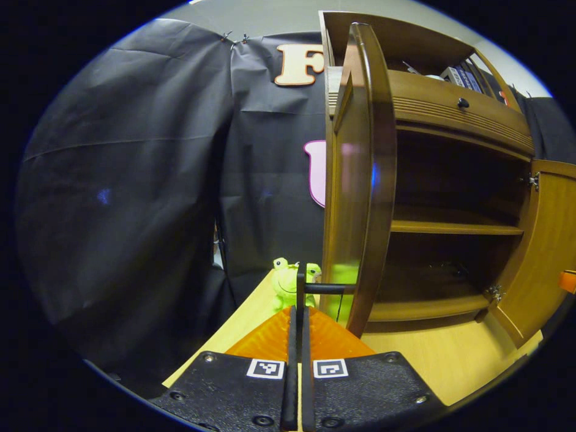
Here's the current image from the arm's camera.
[request] distance camera the green frog toy near (x=284, y=281)
Use a full sentence.
[reply] The green frog toy near (x=284, y=281) sits 19 in from the camera.
[request] Depth comparison between the spot at (x=295, y=257) and the spot at (x=275, y=120): which is farther? Use a full sentence.
[reply] As for the spot at (x=295, y=257) and the spot at (x=275, y=120), the farther away is the spot at (x=295, y=257).
[request] I need to know which is nearer the camera, the spot at (x=374, y=271) or the spot at (x=285, y=81). Use a full sentence.
[reply] In the depth comparison of the spot at (x=374, y=271) and the spot at (x=285, y=81), the closer one is the spot at (x=374, y=271).
[request] Give me the depth of the spot at (x=191, y=195). Use a full sentence.
[reply] The spot at (x=191, y=195) is at a depth of 19 in.
[request] What distance is the spot at (x=329, y=150) from the camera at? Use a full sentence.
[reply] Along the camera's viewing axis, the spot at (x=329, y=150) is 13 in out.
